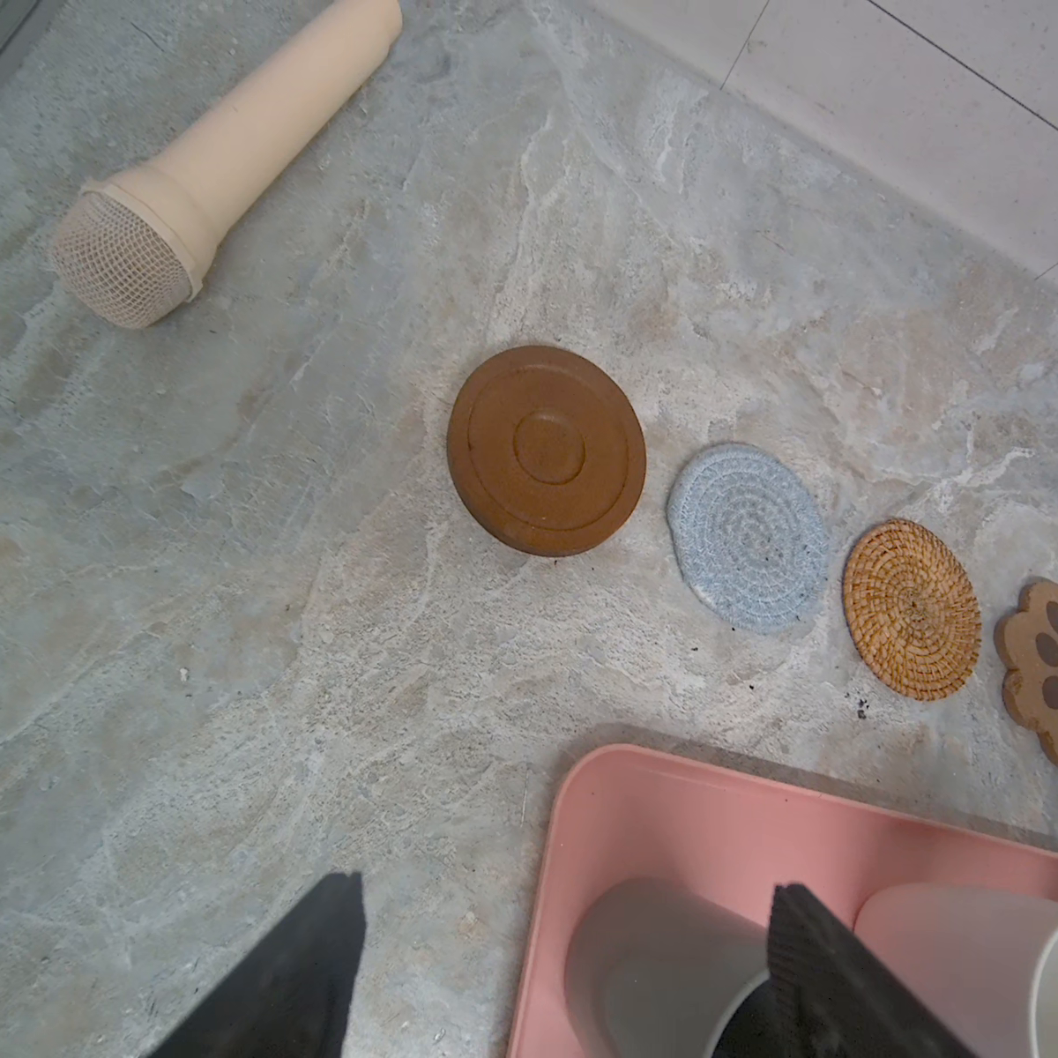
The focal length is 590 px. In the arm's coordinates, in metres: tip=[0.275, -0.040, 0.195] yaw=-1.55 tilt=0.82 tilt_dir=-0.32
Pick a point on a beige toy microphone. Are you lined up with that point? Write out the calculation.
Beige toy microphone: at (140, 233)
Where the gripper would land if lowered vertically: (435, 797)
Offset right in the picture: about -0.136 m
Offset up in the picture: about 0.208 m
Picture right, in the arm's axes = (cos(yaw), sin(yaw)) = (cos(-1.55), sin(-1.55)) = (0.021, -1.000)
Picture up, in the arm's axes = (-sin(yaw), cos(yaw)) = (1.000, 0.021)
Move = offset right * picture right + offset up * picture up = -0.136 * (0.021, -1.000) + 0.208 * (1.000, 0.021) = (0.205, 0.140) m
New position = tip + move = (0.275, -0.040) + (0.205, 0.140) = (0.480, 0.100) m
Distance to move = sqrt(0.205^2 + 0.140^2) = 0.248 m
Lined up (within 0.02 m)? 0.248 >= 0.02, so no
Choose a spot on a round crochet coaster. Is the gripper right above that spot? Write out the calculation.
Round crochet coaster: at (746, 523)
Where the gripper would land if lowered vertically: (435, 797)
Offset right in the picture: about 0.167 m
Offset up in the picture: about 0.135 m
Picture right, in the arm's axes = (cos(yaw), sin(yaw)) = (cos(-1.55), sin(-1.55)) = (0.021, -1.000)
Picture up, in the arm's axes = (-sin(yaw), cos(yaw)) = (1.000, 0.021)
Move = offset right * picture right + offset up * picture up = 0.167 * (0.021, -1.000) + 0.135 * (1.000, 0.021) = (0.139, -0.164) m
New position = tip + move = (0.275, -0.040) + (0.139, -0.164) = (0.414, -0.204) m
Distance to move = sqrt(0.139^2 + (-0.164)^2) = 0.215 m
Lined up (within 0.02 m)? 0.215 >= 0.02, so no
